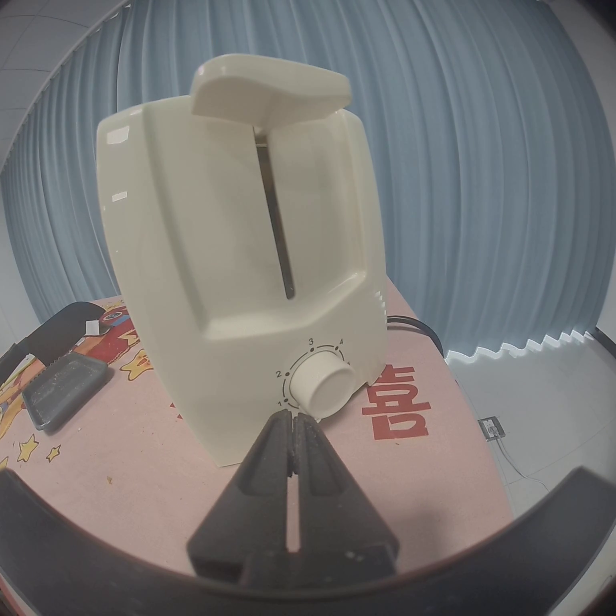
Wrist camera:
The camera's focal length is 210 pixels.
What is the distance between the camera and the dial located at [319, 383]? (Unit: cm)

8.1 cm.

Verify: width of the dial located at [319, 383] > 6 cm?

No.

